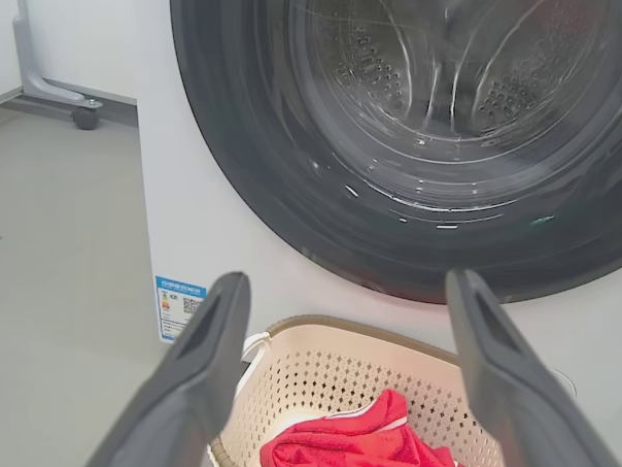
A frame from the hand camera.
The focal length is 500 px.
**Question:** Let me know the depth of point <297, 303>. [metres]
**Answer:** 0.586

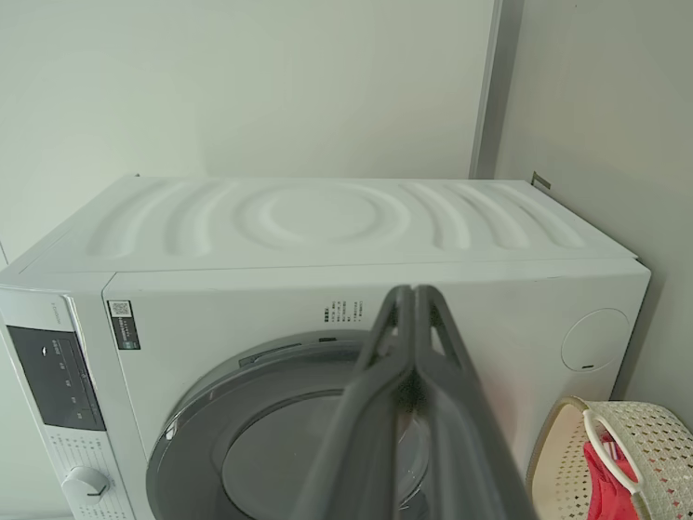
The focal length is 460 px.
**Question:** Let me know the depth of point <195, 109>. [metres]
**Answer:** 1.021

